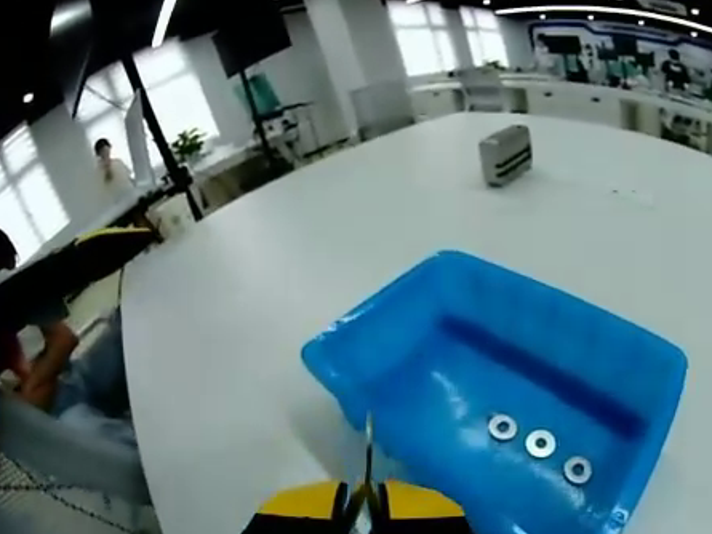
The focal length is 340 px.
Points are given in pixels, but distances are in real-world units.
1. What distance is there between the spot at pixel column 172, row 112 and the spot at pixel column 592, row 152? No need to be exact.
The direct distance between the spot at pixel column 172, row 112 and the spot at pixel column 592, row 152 works out to 4.22 metres.
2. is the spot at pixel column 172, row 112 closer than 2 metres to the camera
no
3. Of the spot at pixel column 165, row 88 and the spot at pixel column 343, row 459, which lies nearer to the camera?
Comparing how far the spot at pixel column 165, row 88 and the spot at pixel column 343, row 459 are from the camera, the nearer is the spot at pixel column 343, row 459.
